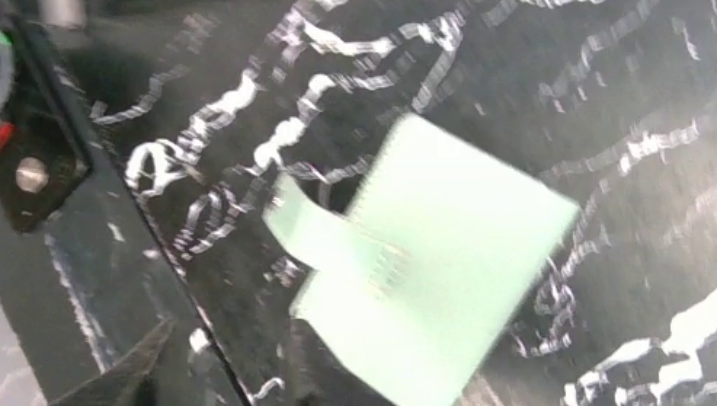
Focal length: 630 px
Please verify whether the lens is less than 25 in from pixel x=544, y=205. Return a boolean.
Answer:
true
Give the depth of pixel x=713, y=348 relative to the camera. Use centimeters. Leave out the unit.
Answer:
23.8
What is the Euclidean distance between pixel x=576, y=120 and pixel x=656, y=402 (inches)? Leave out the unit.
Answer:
4.3
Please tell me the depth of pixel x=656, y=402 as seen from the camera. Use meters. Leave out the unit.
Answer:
0.242
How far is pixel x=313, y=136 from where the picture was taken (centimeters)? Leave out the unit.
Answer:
29.7
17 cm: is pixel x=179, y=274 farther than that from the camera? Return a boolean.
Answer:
true
